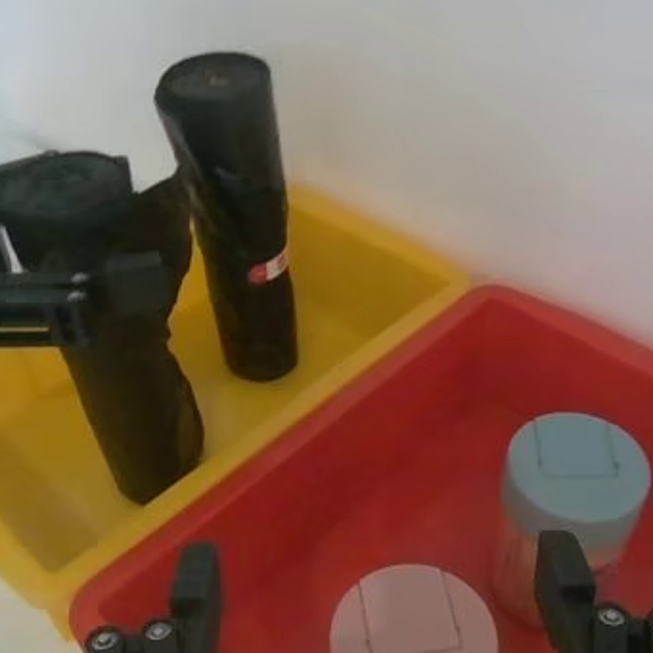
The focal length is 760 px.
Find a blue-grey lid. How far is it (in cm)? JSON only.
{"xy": [575, 470], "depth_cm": 25.5}
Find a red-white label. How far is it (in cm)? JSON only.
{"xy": [259, 274], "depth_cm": 35.6}
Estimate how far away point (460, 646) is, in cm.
21.4
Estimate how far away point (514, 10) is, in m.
0.295
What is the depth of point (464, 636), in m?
0.215
